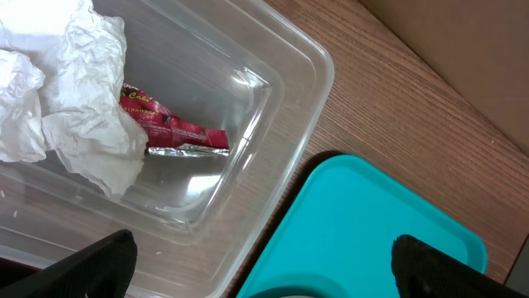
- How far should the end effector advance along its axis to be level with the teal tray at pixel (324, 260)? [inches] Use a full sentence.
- Along the tool axis, the teal tray at pixel (324, 260) sits beyond the tool tip by 6.1 inches.
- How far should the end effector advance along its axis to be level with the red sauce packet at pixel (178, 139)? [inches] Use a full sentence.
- Along the tool axis, the red sauce packet at pixel (178, 139) sits beyond the tool tip by 5.1 inches.
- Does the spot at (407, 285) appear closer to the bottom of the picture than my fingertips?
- Yes.
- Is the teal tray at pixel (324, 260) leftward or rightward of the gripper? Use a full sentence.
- To reach the teal tray at pixel (324, 260), the hand has to go right.
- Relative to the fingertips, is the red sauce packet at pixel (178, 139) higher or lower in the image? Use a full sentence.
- In the image, the red sauce packet at pixel (178, 139) appears higher than the fingertips.
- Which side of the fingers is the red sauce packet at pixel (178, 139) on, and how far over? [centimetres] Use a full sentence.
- The off-center distance of the red sauce packet at pixel (178, 139) from the gripper centerline is 7.0 centimetres left.
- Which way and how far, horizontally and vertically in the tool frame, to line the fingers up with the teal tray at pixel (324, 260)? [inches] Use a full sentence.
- To center the teal tray at pixel (324, 260) on the tool axis, the gripper moves 2.8 inches right and 7.1 inches down.
